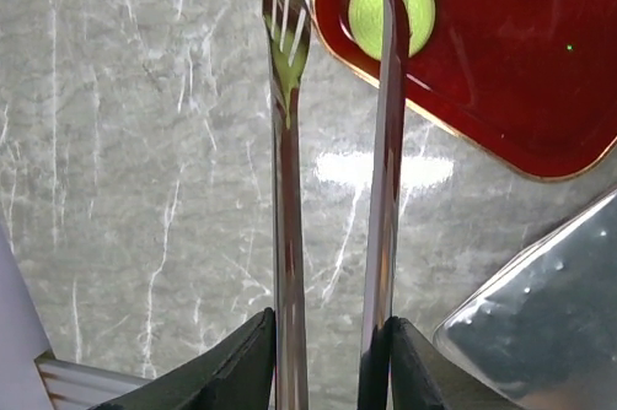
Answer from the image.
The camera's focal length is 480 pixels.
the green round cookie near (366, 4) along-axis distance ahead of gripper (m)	0.175
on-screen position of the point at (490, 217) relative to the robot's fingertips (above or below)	above
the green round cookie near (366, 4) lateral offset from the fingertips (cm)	right: 1.1
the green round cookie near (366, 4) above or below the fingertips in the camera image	above
